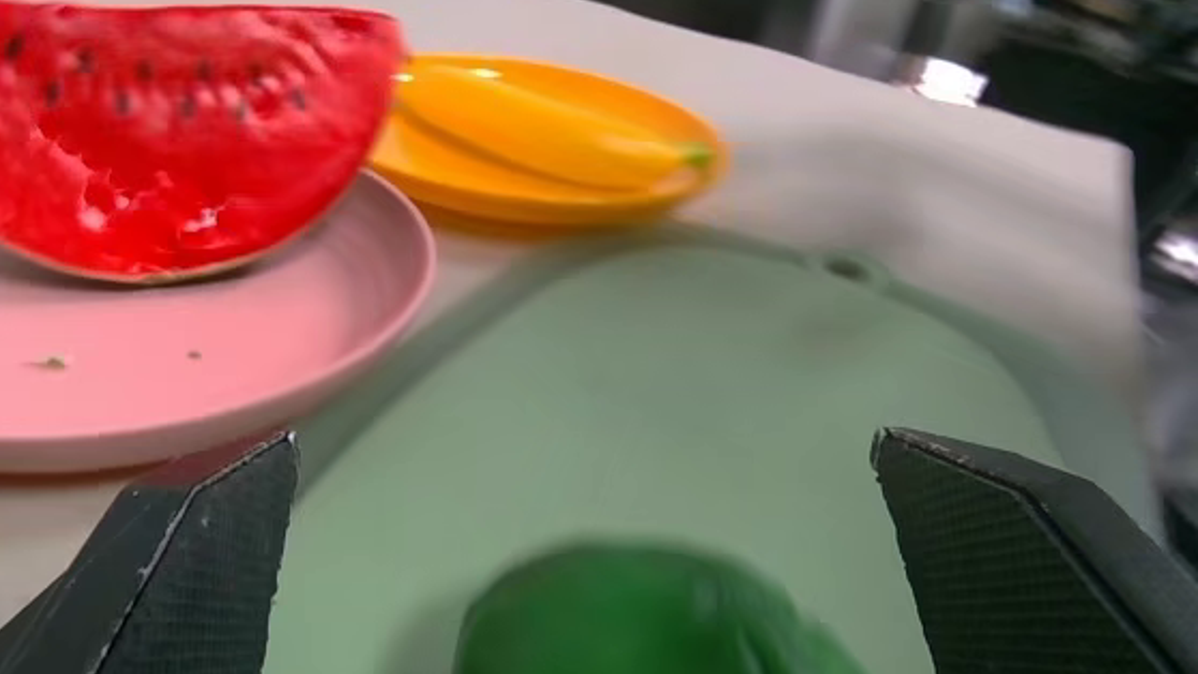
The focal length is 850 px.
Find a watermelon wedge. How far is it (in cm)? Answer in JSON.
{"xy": [151, 144], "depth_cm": 24.9}
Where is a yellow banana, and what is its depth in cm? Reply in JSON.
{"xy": [550, 136], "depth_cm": 37.8}
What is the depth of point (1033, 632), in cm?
7.0
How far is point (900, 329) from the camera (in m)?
0.30
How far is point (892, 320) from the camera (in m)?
0.30
